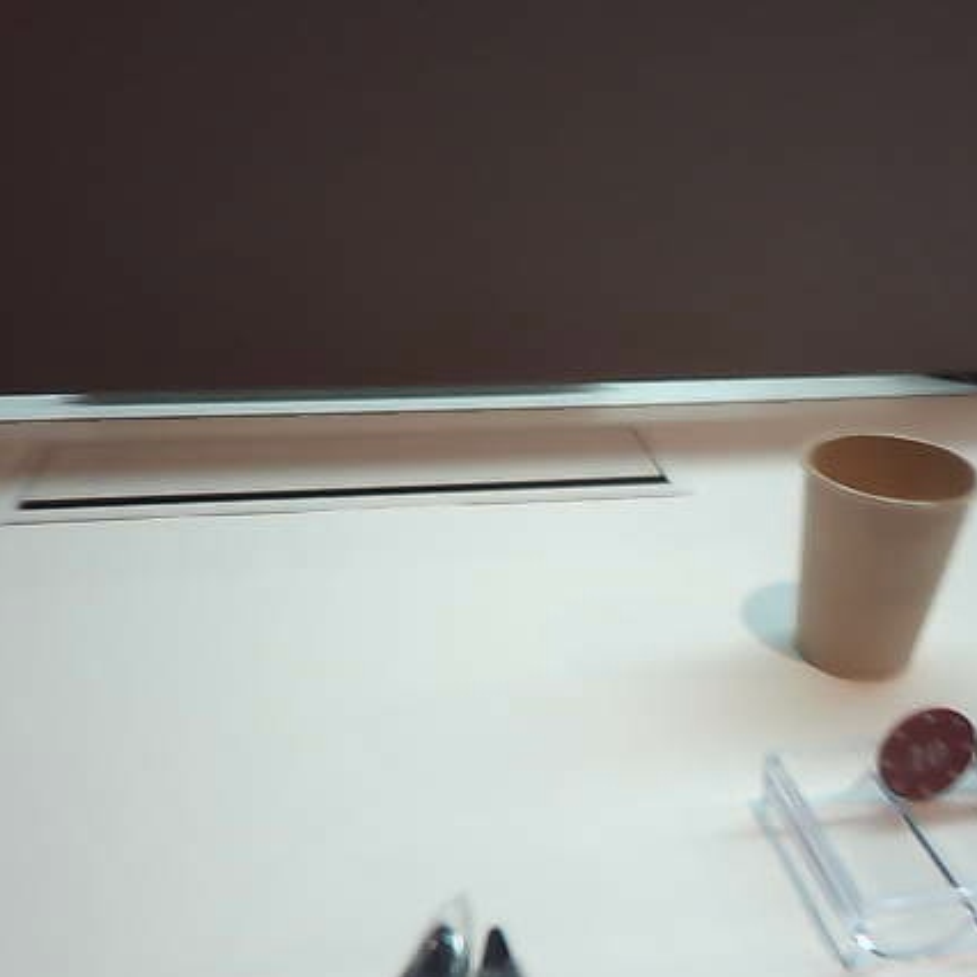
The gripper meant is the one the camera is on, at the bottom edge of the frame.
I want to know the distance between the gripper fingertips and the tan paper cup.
The distance separating the tan paper cup from the fingertips is 35.1 centimetres.
